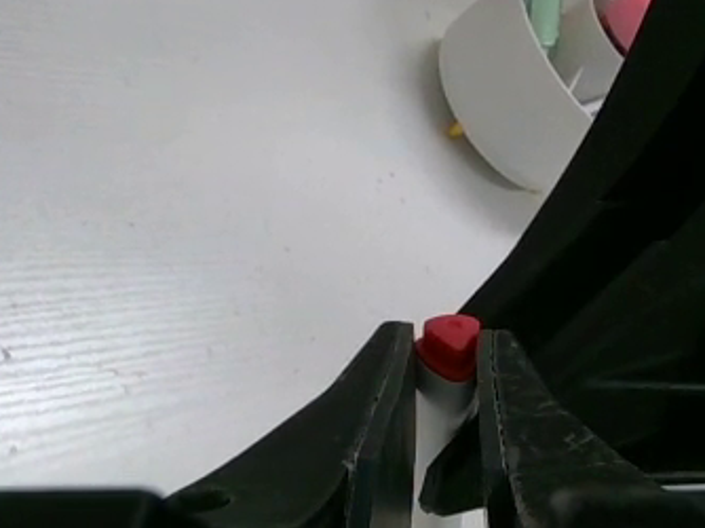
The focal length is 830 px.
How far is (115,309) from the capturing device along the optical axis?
1.136ft

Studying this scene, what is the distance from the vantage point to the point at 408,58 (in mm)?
566

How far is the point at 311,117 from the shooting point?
47.4 cm

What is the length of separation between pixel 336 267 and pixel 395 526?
1.077ft

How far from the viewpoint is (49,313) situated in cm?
32.8

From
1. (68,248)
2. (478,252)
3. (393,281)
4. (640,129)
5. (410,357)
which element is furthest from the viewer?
(478,252)

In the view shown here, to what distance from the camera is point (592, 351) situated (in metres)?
0.152

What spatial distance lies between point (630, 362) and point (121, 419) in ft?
0.734

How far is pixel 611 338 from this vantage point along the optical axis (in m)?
0.152

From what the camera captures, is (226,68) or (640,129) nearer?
(640,129)

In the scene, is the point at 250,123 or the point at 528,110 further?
the point at 528,110

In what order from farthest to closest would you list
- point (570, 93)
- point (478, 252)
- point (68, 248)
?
point (478, 252) → point (570, 93) → point (68, 248)

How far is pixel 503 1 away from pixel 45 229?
30.8 centimetres

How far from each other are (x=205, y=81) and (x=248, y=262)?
0.329ft

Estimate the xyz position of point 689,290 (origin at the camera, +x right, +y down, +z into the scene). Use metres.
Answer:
(0.064, 0.005, 0.151)

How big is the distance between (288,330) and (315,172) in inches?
3.94

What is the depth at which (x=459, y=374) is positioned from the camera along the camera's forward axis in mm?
142

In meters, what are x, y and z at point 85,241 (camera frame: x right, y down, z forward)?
(-0.105, -0.009, 0.351)

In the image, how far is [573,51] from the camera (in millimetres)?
519

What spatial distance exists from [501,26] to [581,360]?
393 millimetres

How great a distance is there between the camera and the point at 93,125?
1.237 ft

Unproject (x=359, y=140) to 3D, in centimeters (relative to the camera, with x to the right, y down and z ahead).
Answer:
(0.5, -7.3, 49.2)

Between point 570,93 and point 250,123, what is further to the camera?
point 570,93
